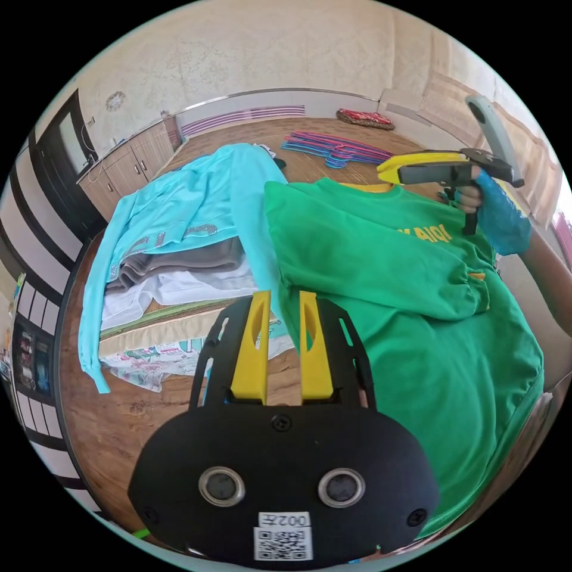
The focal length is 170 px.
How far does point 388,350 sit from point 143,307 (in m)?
0.370

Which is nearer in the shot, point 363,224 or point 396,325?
point 396,325

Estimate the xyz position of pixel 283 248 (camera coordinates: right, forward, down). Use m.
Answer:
(-0.007, 0.214, -0.055)

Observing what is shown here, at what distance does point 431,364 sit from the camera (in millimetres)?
157

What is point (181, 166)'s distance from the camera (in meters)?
0.467

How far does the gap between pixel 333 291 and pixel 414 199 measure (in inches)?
16.34

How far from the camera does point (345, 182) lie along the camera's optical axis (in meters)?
0.389

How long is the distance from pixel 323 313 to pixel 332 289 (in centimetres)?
9.1

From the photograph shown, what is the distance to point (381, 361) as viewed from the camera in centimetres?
17.2

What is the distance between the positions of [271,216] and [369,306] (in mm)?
195

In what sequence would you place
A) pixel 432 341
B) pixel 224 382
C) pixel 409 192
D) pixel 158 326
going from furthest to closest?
pixel 409 192, pixel 158 326, pixel 432 341, pixel 224 382

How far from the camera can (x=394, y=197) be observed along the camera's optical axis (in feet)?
1.126

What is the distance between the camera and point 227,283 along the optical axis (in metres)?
0.239

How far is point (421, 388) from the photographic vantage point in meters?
0.147

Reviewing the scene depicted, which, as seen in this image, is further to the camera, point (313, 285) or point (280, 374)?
point (280, 374)

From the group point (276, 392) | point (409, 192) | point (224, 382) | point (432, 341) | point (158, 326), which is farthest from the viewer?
point (276, 392)

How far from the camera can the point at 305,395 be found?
0.061 metres

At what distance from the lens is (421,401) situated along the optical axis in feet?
0.459

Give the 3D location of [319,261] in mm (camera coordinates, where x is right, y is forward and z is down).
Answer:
(37, 201, -36)

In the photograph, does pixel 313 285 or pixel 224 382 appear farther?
pixel 313 285

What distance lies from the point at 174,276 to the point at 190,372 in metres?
0.280

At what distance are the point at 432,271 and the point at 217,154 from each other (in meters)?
0.602

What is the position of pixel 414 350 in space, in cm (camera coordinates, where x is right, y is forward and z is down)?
(16.1, 17.2, 7.6)
